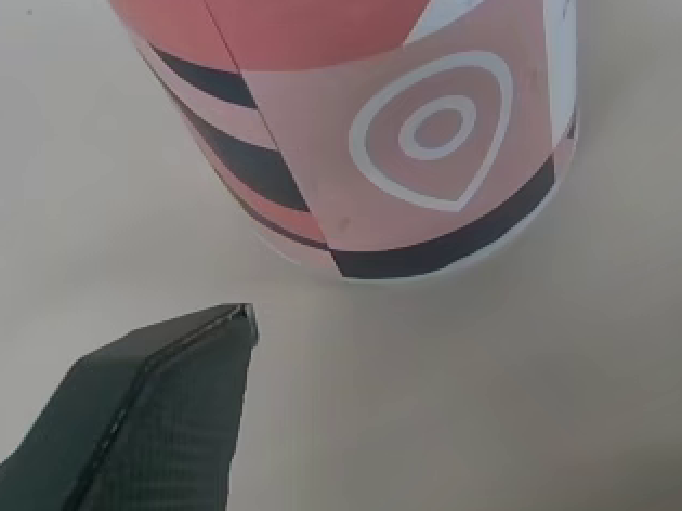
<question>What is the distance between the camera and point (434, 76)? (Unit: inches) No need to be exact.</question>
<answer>4 inches</answer>
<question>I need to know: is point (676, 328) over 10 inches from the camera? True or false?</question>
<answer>False</answer>
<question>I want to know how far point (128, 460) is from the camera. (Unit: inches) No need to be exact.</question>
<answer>3 inches</answer>
